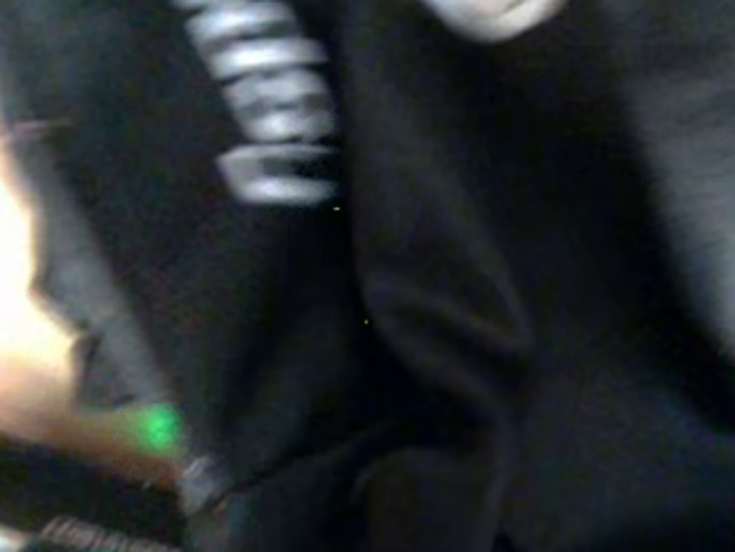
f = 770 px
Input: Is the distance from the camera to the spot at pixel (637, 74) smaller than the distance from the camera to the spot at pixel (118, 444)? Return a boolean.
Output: True
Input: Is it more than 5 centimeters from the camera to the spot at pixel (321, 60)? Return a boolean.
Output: True
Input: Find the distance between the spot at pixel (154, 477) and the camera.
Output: 26.6 centimeters.
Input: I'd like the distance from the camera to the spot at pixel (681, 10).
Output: 9.1 centimeters.
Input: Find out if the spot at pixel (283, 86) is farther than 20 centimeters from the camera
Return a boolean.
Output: False
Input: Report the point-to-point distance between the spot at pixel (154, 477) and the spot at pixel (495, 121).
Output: 20.4 centimeters.
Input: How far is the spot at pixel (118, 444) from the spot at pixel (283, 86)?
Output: 17.3 centimeters.
